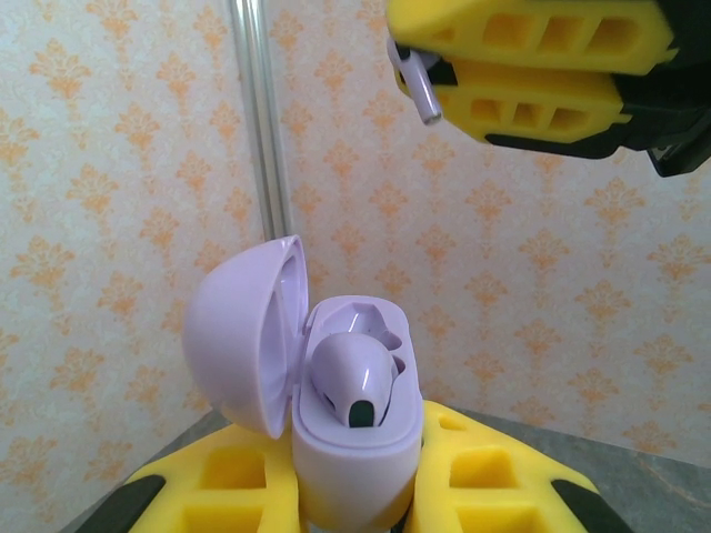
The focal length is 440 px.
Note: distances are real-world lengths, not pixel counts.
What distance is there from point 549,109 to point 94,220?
490 millimetres

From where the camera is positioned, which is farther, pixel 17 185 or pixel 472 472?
pixel 17 185

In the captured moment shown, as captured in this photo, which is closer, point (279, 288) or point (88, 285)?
point (279, 288)

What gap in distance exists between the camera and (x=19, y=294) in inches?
16.56

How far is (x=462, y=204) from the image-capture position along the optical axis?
1.907ft

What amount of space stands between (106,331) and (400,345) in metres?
0.513

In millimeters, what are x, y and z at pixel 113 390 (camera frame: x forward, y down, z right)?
(515, 146, -281)

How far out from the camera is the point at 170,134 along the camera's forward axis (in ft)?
1.811

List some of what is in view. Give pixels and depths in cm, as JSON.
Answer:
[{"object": "open purple charging case", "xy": [356, 468], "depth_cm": 5.7}]

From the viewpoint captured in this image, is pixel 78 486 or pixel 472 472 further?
pixel 78 486

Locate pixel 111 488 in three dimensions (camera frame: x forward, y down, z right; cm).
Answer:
(52.2, 26.6, -28.8)

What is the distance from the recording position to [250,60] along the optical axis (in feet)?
2.063

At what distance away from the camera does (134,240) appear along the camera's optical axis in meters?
0.522

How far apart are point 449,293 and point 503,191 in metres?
0.165

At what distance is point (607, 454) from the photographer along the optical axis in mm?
509

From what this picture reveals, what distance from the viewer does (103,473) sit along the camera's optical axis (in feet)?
1.680

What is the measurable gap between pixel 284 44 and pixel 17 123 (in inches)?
14.20

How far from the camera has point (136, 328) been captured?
1.754 feet
